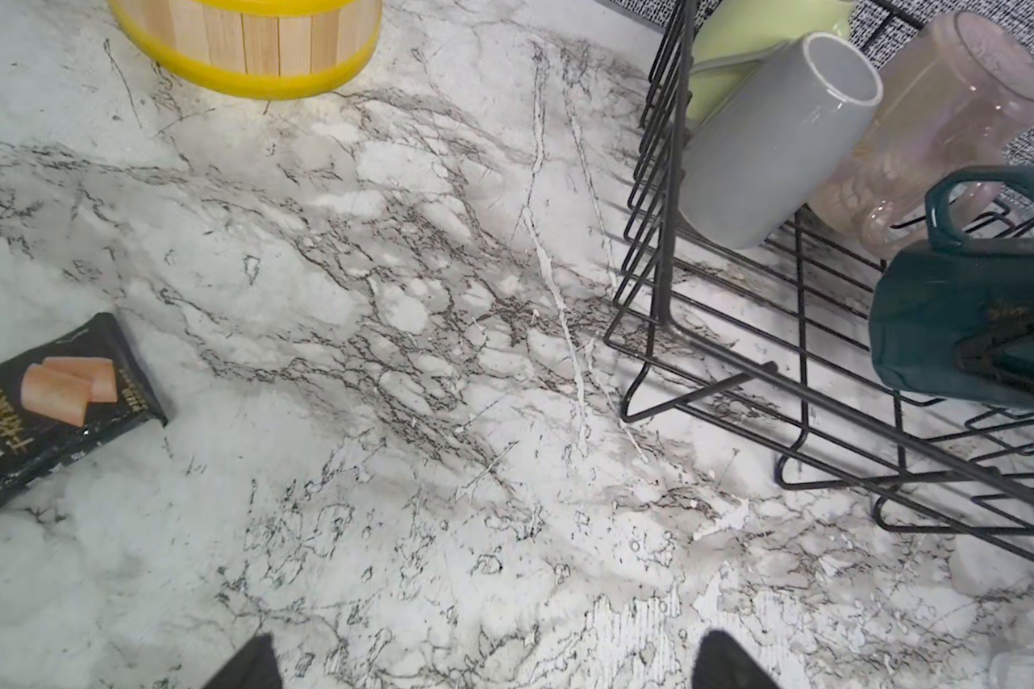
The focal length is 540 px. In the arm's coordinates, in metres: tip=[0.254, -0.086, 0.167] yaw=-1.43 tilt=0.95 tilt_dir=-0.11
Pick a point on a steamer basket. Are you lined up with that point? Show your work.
Steamer basket: pixel (264, 39)
Going straight down, the gripper lands at: (357, 640)
Gap right in the image ≈ -0.078 m
Gap up in the image ≈ 0.270 m
Image right, in the arm's axes = (cos(yaw), sin(yaw)) = (cos(-1.43), sin(-1.43)) = (0.140, -0.990)
Image up, in the arm's axes = (-sin(yaw), cos(yaw)) = (0.990, 0.140)
Move = gap right × image right + gap up × image up = -0.078 × (0.140, -0.990) + 0.270 × (0.990, 0.140) = (0.256, 0.115) m
New position = tip + move = (0.254, -0.086) + (0.256, 0.115) = (0.510, 0.029) m
Length of the move = √(0.256² + 0.115²) = 0.281 m
Lined up (within 0.02 m)? 0.281 ≥ 0.02, so no
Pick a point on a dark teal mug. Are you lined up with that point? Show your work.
Dark teal mug: pixel (963, 281)
Going straight down, the gripper lands at: (357, 640)
Gap right in the image ≈ 0.237 m
Gap up in the image ≈ 0.134 m
Image right, in the arm's axes = (cos(yaw), sin(yaw)) = (cos(-1.43), sin(-1.43)) = (0.140, -0.990)
Image up, in the arm's axes = (-sin(yaw), cos(yaw)) = (0.990, 0.140)
Move = gap right × image right + gap up × image up = 0.237 × (0.140, -0.990) + 0.134 × (0.990, 0.140) = (0.166, -0.216) m
New position = tip + move = (0.254, -0.086) + (0.166, -0.216) = (0.420, -0.302) m
Length of the move = √(0.166² + (-0.216)²) = 0.272 m
Lined up (within 0.02 m)? 0.272 ≥ 0.02, so no
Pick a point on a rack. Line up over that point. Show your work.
Rack: pixel (743, 329)
Going straight down, the gripper lands at: (357, 640)
Gap right in the image ≈ 0.242 m
Gap up in the image ≈ 0.174 m
Image right, in the arm's axes = (cos(yaw), sin(yaw)) = (cos(-1.43), sin(-1.43)) = (0.140, -0.990)
Image up, in the arm's axes = (-sin(yaw), cos(yaw)) = (0.990, 0.140)
Move = gap right × image right + gap up × image up = 0.242 × (0.140, -0.990) + 0.174 × (0.990, 0.140) = (0.206, -0.215) m
New position = tip + move = (0.254, -0.086) + (0.206, -0.215) = (0.460, -0.301) m
Length of the move = √(0.206² + (-0.215)²) = 0.298 m
Lined up to begin with (within 0.02 m)? 0.298 ≥ 0.02, so no
